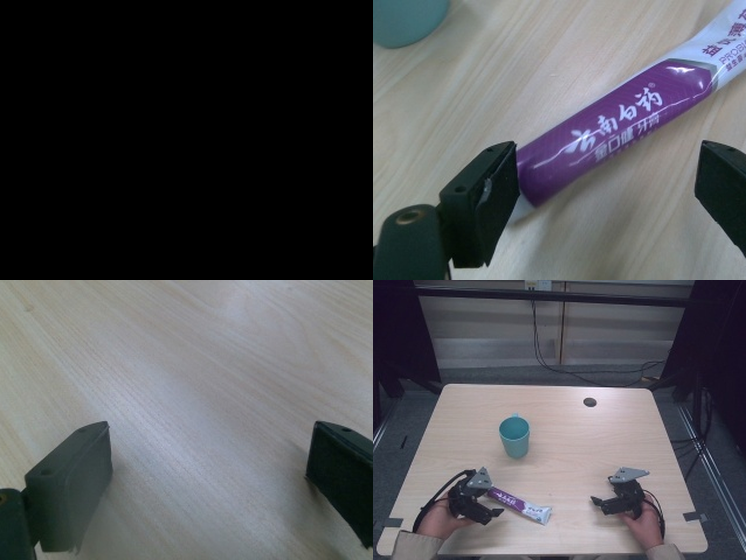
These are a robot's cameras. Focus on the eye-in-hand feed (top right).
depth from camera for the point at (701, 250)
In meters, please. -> 0.124 meters
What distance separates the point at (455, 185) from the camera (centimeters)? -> 6.8 centimeters
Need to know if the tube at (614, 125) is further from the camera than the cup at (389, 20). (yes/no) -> No
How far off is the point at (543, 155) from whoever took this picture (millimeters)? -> 118 millimeters
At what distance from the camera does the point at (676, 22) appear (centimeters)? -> 16.6 centimeters
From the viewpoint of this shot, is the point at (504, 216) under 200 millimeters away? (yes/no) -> Yes
